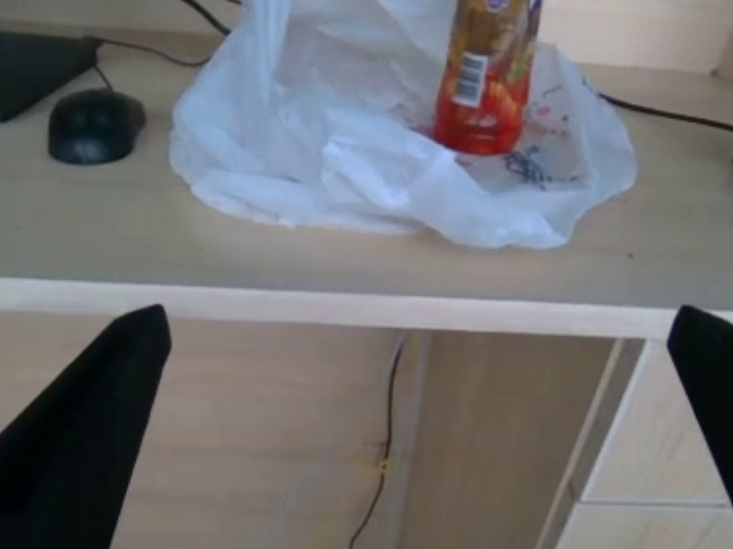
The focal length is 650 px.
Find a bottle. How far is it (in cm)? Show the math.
Position in the image: (485, 89)
Edges: (448, 58), (530, 73)
Apparent size = sqrt((530 - 448)^2 + (73 - 58)^2) = 83 px
True size ≈ 5.8 cm
Depth = focal length * true size / apparent size = 650 * 5.8 / 83 = 45.4 cm
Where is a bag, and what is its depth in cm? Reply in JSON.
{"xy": [305, 149], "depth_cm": 32.9}
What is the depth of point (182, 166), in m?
0.39
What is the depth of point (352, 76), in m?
0.55
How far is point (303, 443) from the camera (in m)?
1.05
